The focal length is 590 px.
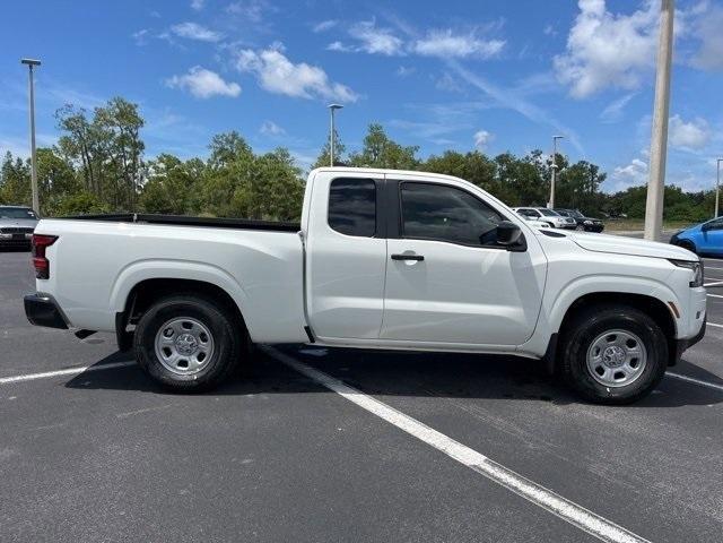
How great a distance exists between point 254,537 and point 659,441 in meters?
2.94

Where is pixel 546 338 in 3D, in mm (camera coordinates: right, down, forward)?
(1515, 551, 4852)

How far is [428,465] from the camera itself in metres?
3.72

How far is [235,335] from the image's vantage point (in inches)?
196

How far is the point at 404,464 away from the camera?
373 cm

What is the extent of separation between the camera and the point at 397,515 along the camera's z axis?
10.3 feet

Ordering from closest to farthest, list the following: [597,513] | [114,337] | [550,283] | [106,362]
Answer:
1. [597,513]
2. [550,283]
3. [106,362]
4. [114,337]

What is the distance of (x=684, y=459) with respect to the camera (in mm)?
3891

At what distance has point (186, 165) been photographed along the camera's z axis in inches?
2025

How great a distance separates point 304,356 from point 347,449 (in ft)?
7.92

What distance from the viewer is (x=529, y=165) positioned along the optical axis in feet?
225

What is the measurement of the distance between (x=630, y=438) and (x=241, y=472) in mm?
2749

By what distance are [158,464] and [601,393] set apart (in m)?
3.45

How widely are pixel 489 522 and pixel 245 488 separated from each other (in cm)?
137

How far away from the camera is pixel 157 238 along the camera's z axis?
4805 millimetres

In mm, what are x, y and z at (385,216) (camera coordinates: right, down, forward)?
(200, -452, 4883)

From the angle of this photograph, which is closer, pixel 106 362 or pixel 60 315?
pixel 60 315

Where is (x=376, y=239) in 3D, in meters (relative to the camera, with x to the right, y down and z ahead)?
(0.12, -0.26, 4.83)

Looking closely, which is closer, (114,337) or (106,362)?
(106,362)

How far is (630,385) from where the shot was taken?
4859 millimetres

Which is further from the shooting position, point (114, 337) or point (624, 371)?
point (114, 337)

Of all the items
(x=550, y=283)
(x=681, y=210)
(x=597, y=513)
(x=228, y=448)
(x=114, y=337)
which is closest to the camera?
(x=597, y=513)

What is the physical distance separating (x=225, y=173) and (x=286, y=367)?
41.1 meters
